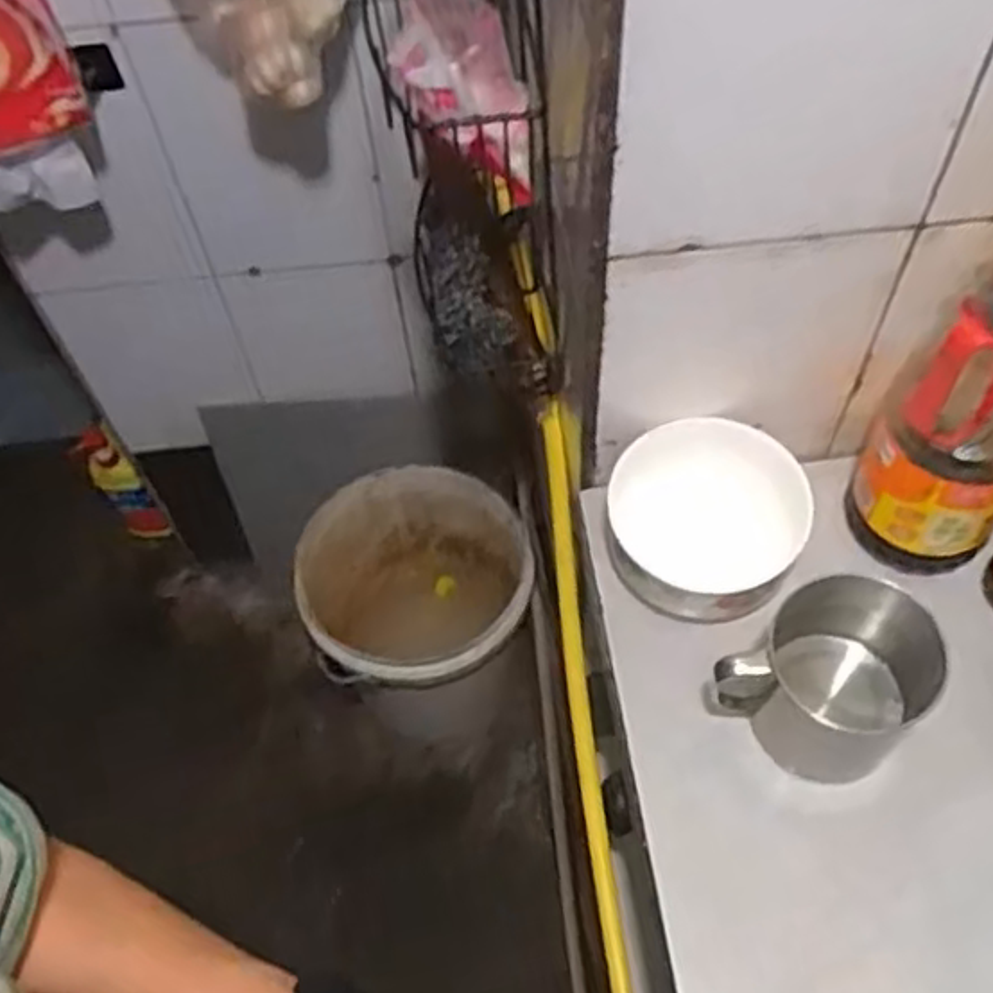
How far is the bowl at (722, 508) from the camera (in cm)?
76.6
